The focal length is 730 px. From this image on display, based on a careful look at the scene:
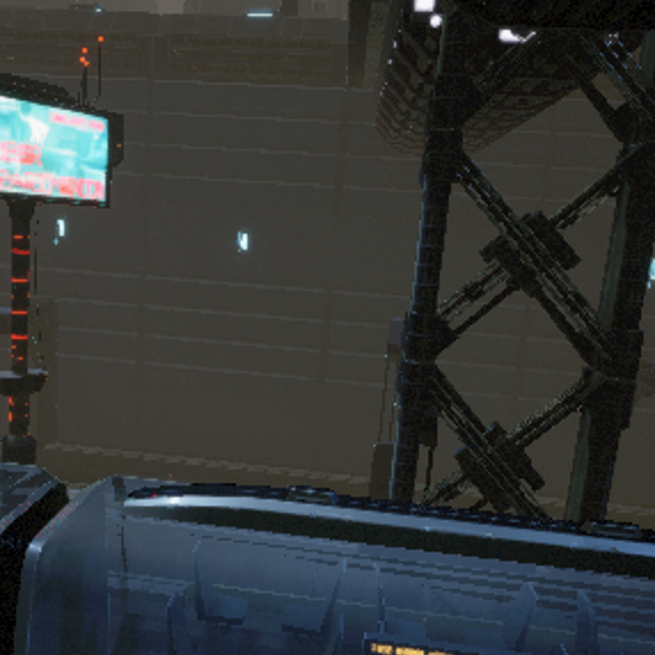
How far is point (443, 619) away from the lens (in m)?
8.28

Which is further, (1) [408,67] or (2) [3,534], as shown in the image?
(1) [408,67]

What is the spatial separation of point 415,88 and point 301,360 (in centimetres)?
1131

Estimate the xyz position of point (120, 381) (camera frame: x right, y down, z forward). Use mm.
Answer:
(-6976, 1830, 23659)

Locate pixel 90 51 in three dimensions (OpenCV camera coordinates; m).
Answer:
(-7.61, -8.68, 23.08)

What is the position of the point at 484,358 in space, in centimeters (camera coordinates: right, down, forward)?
(468, 104, 2333)

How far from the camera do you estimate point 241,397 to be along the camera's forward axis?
78.3 feet

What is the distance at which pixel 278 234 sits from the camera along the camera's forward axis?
76.1 feet

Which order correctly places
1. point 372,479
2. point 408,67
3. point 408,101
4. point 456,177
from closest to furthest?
point 456,177 → point 408,67 → point 408,101 → point 372,479

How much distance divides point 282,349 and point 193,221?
497 cm

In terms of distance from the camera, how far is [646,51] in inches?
401

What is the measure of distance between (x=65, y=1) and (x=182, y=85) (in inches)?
596

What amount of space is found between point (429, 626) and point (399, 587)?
2.14 metres

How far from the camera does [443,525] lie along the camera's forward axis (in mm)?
6811

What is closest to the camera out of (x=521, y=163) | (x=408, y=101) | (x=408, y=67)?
(x=408, y=67)

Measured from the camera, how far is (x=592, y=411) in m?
10.2

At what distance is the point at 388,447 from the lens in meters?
18.8

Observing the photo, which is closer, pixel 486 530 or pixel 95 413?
pixel 486 530

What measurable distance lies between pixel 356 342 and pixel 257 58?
30.4 feet

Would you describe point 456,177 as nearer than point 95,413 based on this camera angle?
Yes

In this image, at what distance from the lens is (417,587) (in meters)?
11.4

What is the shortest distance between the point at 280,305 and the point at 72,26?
36.0 feet

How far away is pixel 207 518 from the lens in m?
6.78
